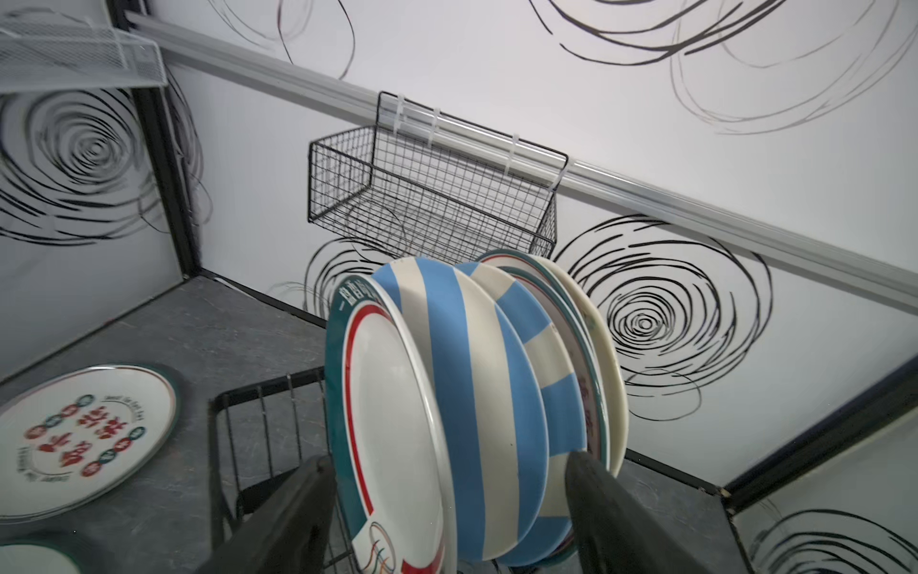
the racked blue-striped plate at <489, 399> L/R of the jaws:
right
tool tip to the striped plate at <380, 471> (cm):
15.7
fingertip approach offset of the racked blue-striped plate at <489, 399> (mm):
68
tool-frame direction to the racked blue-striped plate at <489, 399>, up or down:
down
